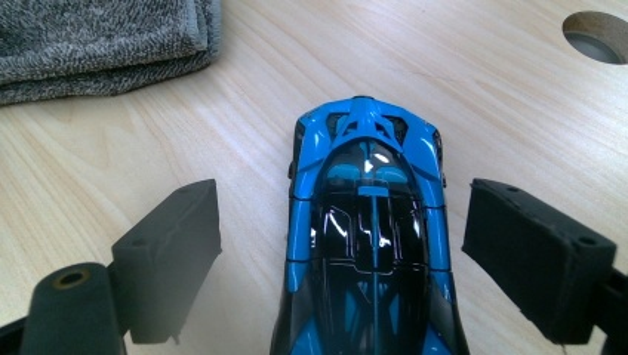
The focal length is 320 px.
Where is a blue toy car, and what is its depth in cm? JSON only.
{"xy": [369, 295], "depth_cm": 8.9}
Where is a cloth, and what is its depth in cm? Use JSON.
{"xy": [86, 48], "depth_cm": 16.4}
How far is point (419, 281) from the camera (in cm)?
9.1
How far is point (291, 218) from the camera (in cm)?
12.9
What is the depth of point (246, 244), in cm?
14.6
